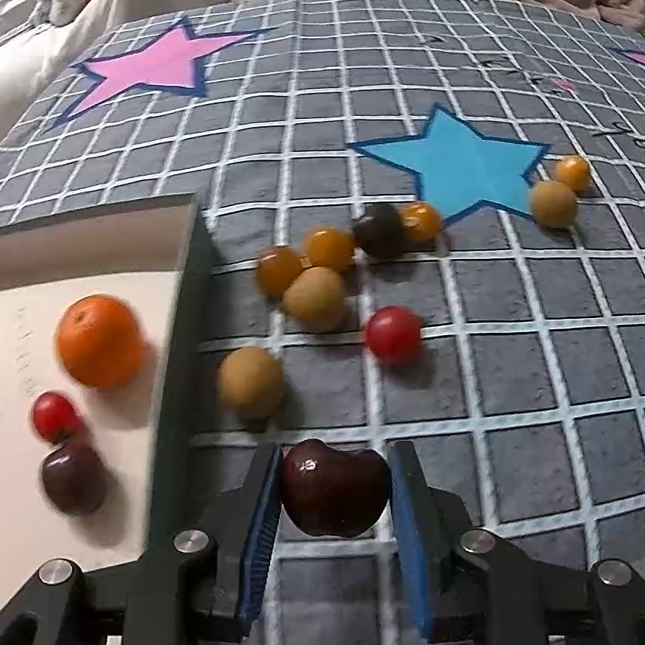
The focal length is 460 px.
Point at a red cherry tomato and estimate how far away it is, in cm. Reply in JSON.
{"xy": [395, 328], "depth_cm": 17.2}
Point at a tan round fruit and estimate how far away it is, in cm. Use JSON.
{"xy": [313, 298], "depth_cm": 17.8}
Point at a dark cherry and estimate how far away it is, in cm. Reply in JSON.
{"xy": [333, 491], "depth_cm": 10.8}
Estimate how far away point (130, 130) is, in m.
0.295
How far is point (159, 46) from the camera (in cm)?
39.3
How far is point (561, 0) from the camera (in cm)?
61.2
